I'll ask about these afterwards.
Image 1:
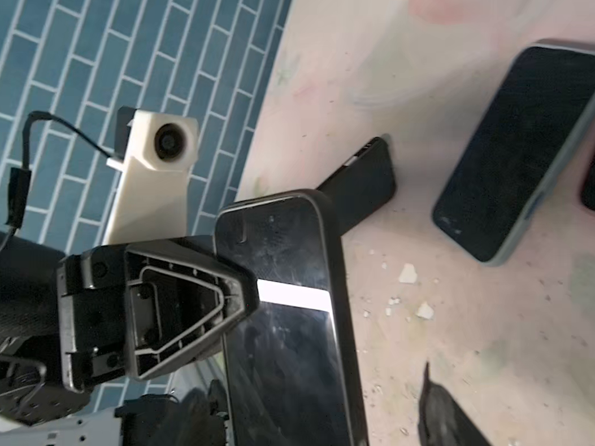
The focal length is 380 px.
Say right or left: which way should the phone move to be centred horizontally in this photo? Left.
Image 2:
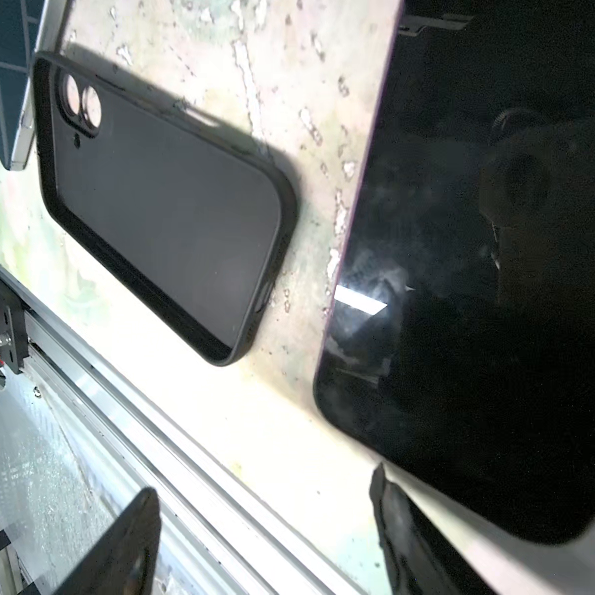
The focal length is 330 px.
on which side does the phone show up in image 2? Right.
